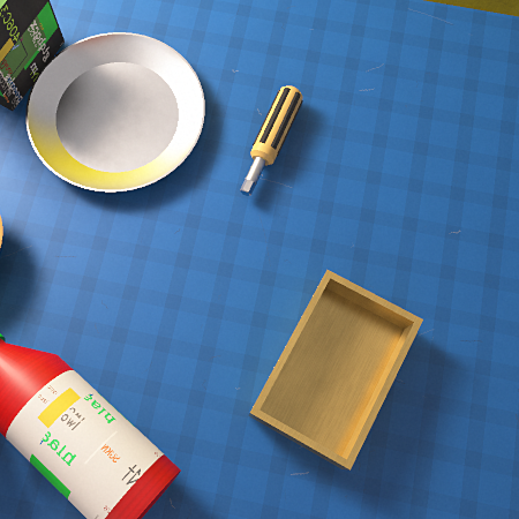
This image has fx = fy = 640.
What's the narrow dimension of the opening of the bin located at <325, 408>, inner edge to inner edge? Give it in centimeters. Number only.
6.5
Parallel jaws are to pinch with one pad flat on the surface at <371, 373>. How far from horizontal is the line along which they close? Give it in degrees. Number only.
90
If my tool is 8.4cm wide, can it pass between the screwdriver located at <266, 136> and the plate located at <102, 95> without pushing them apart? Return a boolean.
False
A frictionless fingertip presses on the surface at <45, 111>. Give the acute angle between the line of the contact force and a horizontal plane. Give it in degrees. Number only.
64
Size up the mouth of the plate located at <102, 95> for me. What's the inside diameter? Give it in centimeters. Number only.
14.0
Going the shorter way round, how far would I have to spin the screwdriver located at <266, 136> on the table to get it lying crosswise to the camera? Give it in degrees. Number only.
67
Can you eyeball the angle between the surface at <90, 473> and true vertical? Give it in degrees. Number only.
79
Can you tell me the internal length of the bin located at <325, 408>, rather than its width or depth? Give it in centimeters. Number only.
10.6
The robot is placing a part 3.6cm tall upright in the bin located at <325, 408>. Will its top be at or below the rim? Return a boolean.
False
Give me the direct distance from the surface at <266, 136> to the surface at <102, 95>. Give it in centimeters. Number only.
14.3
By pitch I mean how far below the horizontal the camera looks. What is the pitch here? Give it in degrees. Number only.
72
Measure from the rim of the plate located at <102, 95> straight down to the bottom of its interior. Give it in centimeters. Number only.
1.1
